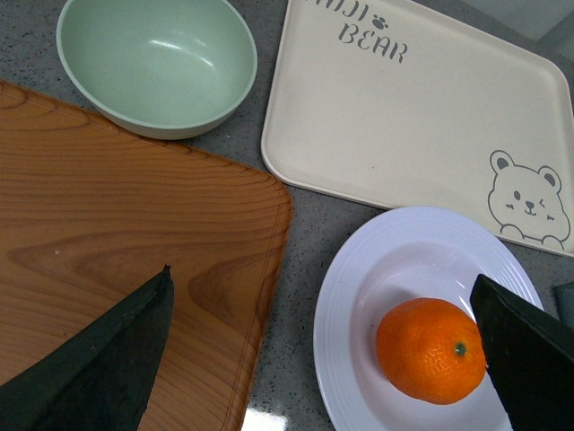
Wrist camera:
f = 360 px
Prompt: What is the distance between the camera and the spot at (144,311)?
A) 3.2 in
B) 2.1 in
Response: A)

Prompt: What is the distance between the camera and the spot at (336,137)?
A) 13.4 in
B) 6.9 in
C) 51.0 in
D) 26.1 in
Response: A)

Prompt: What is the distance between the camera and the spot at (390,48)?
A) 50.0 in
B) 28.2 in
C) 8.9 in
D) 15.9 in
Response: D)

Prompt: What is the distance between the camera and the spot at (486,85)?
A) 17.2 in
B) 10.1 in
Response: A)

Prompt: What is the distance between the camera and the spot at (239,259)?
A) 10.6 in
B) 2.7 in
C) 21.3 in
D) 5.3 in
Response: A)

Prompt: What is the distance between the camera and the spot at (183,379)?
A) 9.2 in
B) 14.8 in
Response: A)

